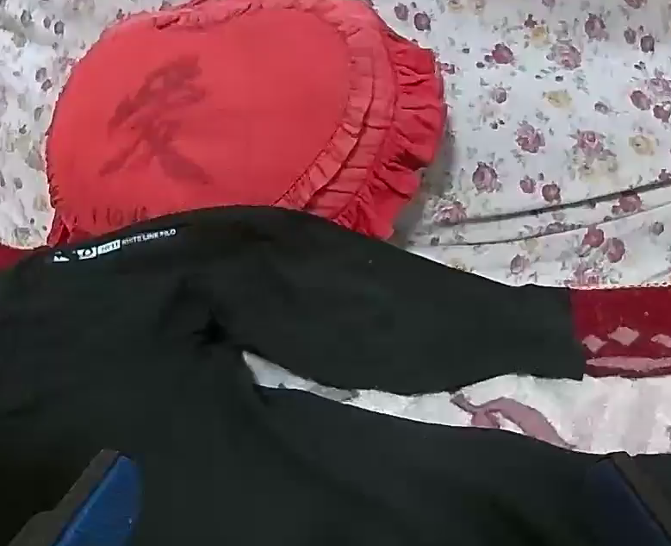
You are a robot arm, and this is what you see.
depth of the spot at [325, 379]
(in cm) Number only.
32.9

How far is the spot at [96, 516] to the spot at [325, 379]? (in cm) Number only.
24.7

Which is further off, the spot at [96, 516] or the spot at [231, 192]?
spot at [231, 192]

Which has more distance from the camera: the spot at [521, 445] or the spot at [96, 339]?
spot at [96, 339]

Let me know the depth of the spot at [572, 236]. (in cm) Number only.
49.5

